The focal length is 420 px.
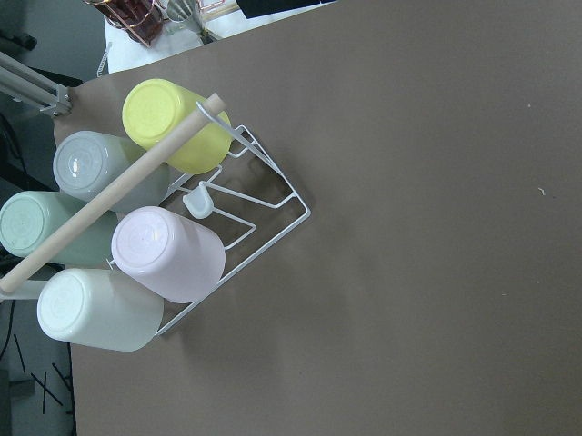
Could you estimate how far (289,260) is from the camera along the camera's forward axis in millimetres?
454

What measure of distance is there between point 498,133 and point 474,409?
265 mm

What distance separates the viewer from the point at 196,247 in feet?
1.134

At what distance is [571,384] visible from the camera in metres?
0.371

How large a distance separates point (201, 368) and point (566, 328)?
14.22 inches

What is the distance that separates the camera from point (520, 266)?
0.396 meters

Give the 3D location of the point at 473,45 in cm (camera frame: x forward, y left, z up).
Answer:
(43.7, -18.8, 18.1)

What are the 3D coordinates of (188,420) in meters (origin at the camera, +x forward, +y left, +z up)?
(0.457, 0.111, -0.216)

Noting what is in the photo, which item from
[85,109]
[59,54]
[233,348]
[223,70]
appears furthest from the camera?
[59,54]

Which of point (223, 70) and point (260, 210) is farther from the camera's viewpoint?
point (223, 70)

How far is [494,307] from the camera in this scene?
39.6 centimetres

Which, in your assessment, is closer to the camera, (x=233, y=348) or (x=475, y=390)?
(x=475, y=390)

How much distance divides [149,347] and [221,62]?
0.347 metres

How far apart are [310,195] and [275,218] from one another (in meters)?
0.045

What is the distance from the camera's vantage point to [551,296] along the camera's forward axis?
385 millimetres

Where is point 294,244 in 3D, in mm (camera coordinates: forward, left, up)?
(456, -3, -26)

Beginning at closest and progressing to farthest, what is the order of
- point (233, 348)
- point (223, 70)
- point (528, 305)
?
point (528, 305) < point (233, 348) < point (223, 70)

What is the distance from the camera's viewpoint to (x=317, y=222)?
45.2 centimetres

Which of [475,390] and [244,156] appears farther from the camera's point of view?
[244,156]

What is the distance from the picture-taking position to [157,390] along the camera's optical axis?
47.2 centimetres

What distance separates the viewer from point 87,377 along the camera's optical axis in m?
0.496

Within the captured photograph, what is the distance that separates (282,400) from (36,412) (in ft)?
4.303

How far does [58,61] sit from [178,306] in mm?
1602
